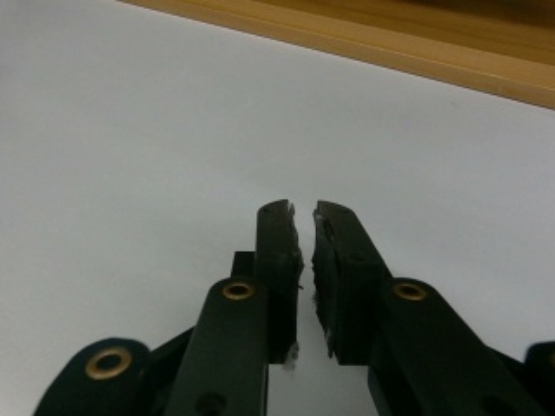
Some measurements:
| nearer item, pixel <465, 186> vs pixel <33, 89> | pixel <465, 186> |
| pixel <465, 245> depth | 14.1 cm |
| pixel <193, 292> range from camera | 13.5 cm |
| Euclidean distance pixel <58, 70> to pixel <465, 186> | 22.8 cm |
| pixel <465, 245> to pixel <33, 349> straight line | 15.7 cm |
